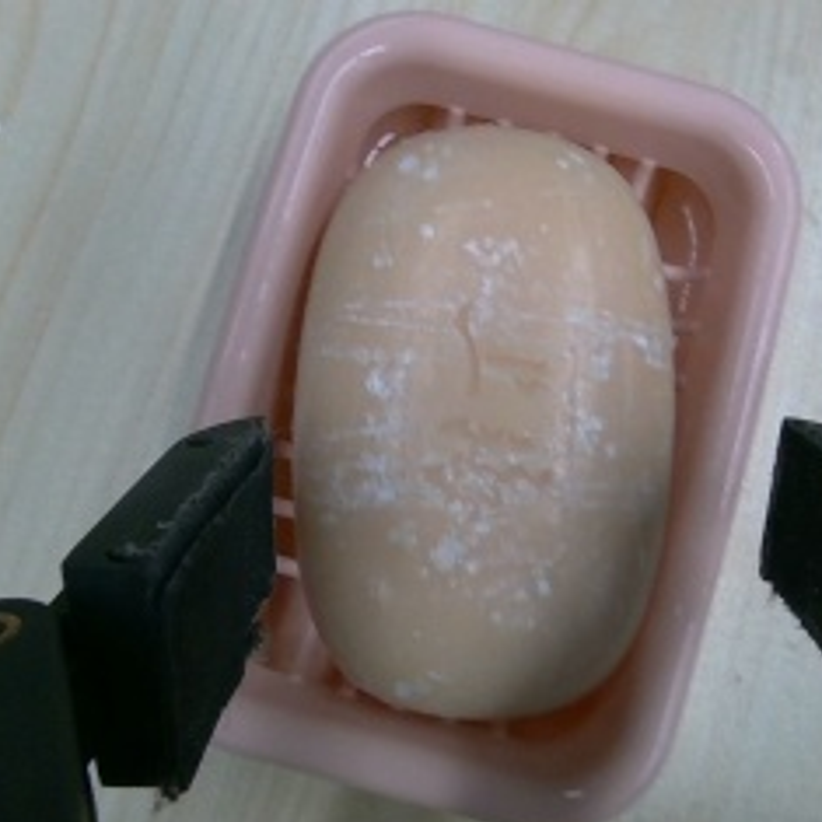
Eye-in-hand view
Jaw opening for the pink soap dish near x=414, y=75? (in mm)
85 mm
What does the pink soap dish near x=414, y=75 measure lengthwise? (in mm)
122 mm
